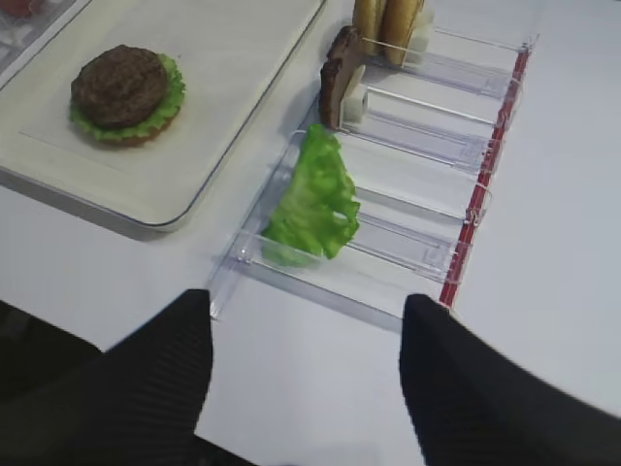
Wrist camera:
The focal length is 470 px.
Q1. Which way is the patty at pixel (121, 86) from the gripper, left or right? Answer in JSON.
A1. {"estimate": "left"}

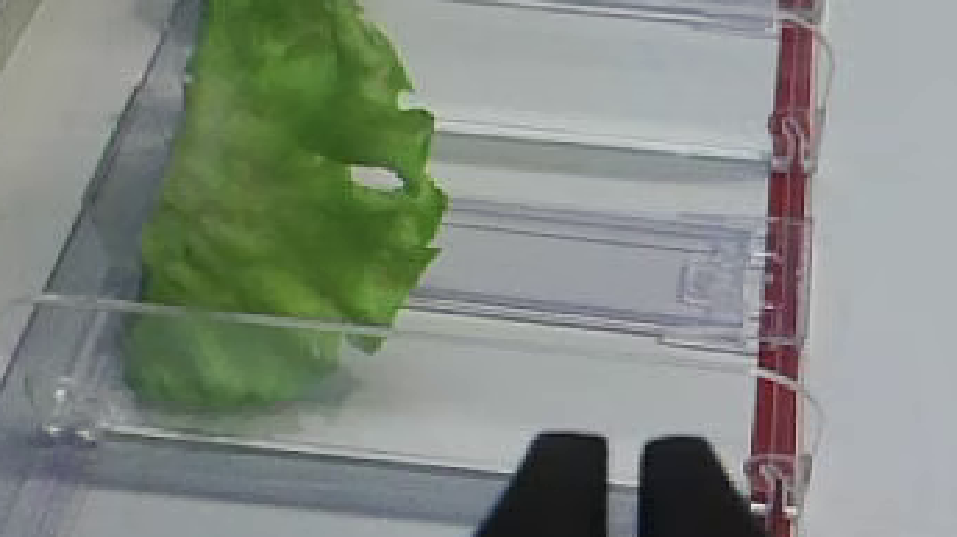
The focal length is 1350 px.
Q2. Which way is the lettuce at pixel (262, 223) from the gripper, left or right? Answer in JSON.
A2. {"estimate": "left"}

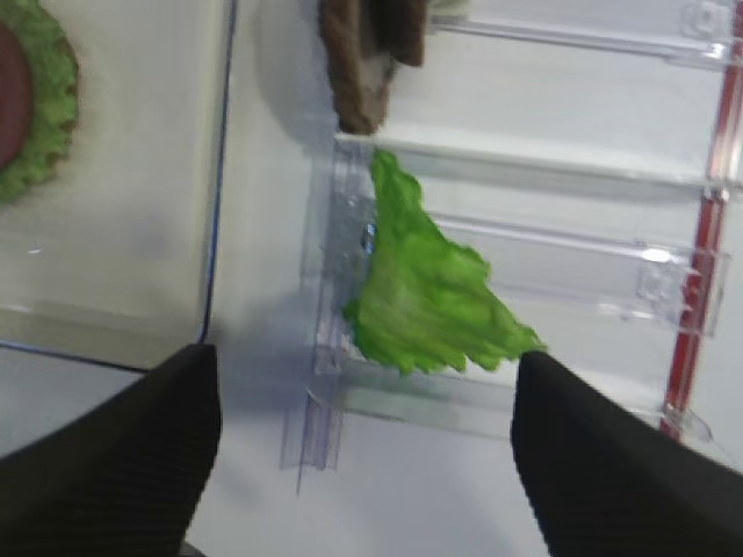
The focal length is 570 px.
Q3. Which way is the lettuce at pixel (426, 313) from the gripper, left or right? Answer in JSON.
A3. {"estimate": "right"}

